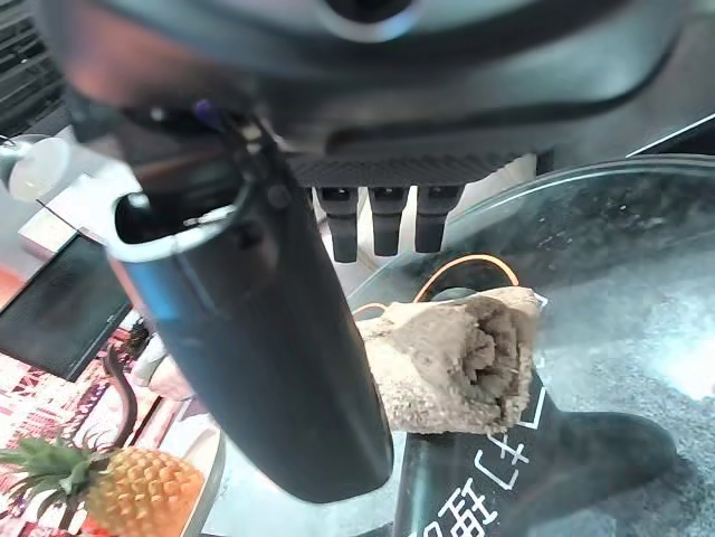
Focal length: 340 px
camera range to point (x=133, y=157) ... 5.1 centimeters.
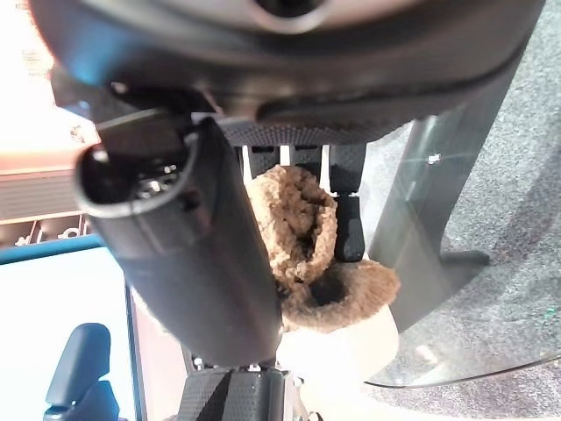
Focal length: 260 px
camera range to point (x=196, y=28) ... 4.1 centimeters.
